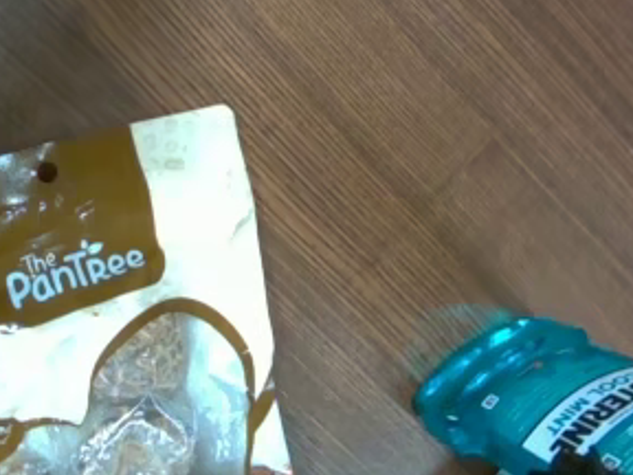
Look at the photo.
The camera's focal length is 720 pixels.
What depth would a depth sensor at the camera report for the spot at pixel [282, 53]? Roughly is fine. Answer: 30 centimeters.
I want the one farther from the camera, the spot at pixel [467, 273] or the spot at pixel [242, 194]. Answer: The spot at pixel [467, 273].
Estimate how far from the lens the spot at pixel [427, 269] is. Roughly is fine. Answer: 34 centimeters.
i need the depth for the spot at pixel [97, 194]
Roughly is fine. Answer: 26 centimeters.
